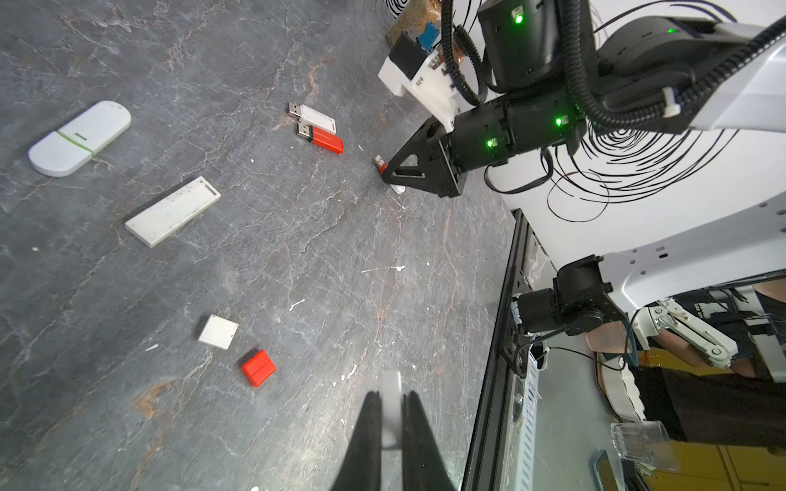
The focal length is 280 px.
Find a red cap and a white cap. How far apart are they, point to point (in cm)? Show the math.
Red cap: pixel (258, 367), depth ≈ 18.6 cm
White cap: pixel (218, 331), depth ≈ 17.8 cm
Offset in the image plane ≈ 3.3 cm
Depth offset = 18.6 − 17.8 = 0.8 cm
Total distance = √(offset in the image plane² + depth offset²) = √(3.3² + 0.8²) = 3.4 cm
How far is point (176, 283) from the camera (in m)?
0.177
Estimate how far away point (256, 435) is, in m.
0.180
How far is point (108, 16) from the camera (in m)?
0.200
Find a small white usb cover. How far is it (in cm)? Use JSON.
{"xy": [391, 388], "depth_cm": 9.8}
